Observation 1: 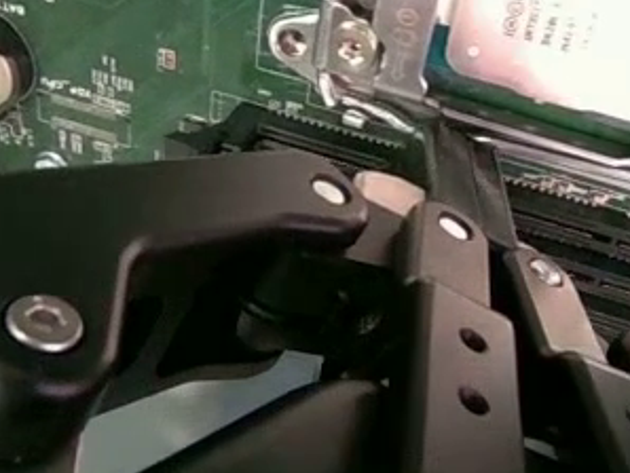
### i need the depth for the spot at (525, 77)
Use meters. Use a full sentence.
The spot at (525, 77) has a depth from the camera of 0.137 m.

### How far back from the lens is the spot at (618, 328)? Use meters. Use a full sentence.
By my estimate, the spot at (618, 328) is 0.167 m from the camera.

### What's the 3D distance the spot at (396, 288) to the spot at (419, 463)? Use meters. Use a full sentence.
A string stretched from the spot at (396, 288) to the spot at (419, 463) would measure 0.038 m.

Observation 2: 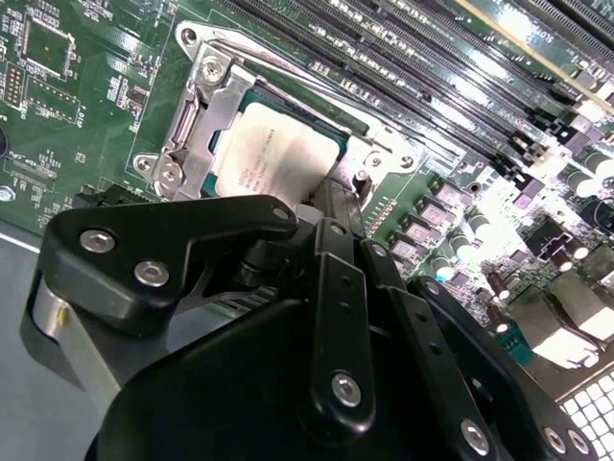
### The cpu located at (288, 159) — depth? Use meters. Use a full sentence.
Looking through the camera, the cpu located at (288, 159) is about 0.149 m away.

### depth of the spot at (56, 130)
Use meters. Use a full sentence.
The range from the camera to the spot at (56, 130) is 0.157 m.

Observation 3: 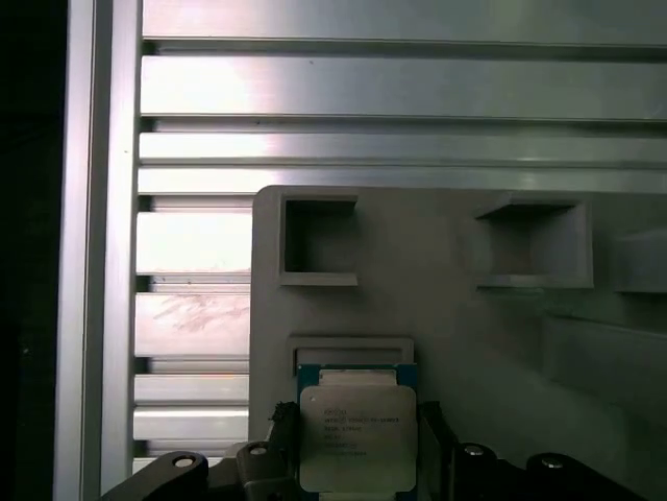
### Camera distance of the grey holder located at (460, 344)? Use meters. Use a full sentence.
The depth at the grey holder located at (460, 344) is 0.198 m.

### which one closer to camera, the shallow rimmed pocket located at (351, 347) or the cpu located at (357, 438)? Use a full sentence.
Of the cpu located at (357, 438) and the shallow rimmed pocket located at (351, 347), the one nearer the lens is the cpu.

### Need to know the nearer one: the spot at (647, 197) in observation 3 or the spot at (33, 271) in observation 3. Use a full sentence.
Of the spot at (647, 197) in observation 3 and the spot at (33, 271) in observation 3, nearest the camera position is the spot at (647, 197) in observation 3.

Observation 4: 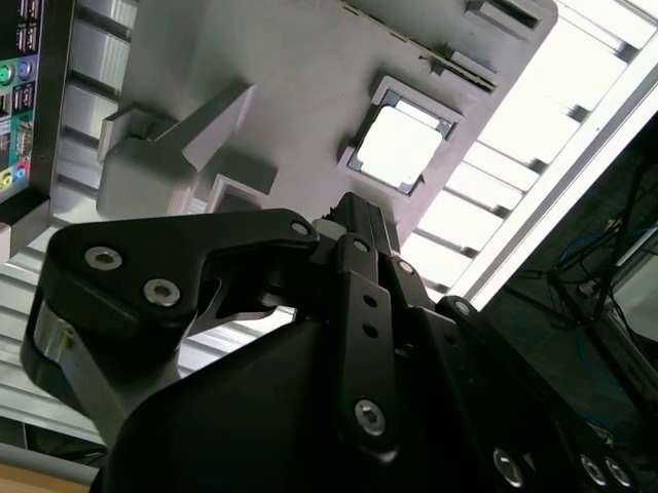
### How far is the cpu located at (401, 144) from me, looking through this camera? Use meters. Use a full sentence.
The depth of the cpu located at (401, 144) is 0.252 m.

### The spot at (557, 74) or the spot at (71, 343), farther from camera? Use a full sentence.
Between the spot at (557, 74) and the spot at (71, 343), the object deeper in the scene is the spot at (557, 74).

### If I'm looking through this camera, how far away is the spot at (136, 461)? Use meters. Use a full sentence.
The distance between the lens and the spot at (136, 461) is 0.051 m.

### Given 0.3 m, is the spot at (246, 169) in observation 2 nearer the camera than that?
Yes

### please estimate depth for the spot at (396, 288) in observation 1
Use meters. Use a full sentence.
The spot at (396, 288) in observation 1 is at a depth of 0.108 m.

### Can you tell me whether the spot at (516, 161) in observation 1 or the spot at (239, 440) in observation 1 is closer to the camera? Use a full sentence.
Comparing how far the spot at (516, 161) in observation 1 and the spot at (239, 440) in observation 1 are from the camera, the nearer is the spot at (239, 440) in observation 1.

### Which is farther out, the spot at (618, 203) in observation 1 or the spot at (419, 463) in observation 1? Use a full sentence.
Measured from the camera, the farther of the spot at (618, 203) in observation 1 and the spot at (419, 463) in observation 1 is the spot at (618, 203) in observation 1.

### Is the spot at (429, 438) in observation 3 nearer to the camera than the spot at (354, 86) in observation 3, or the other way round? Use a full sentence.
Between the spot at (354, 86) in observation 3 and the spot at (429, 438) in observation 3, the one more in the foreground is the spot at (429, 438) in observation 3.

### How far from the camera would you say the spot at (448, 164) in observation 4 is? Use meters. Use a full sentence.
The depth at the spot at (448, 164) in observation 4 is 0.274 m.

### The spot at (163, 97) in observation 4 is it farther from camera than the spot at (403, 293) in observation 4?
Yes

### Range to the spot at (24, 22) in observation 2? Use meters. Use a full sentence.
Seen from the camera, the spot at (24, 22) in observation 2 lies at a depth of 0.136 m.

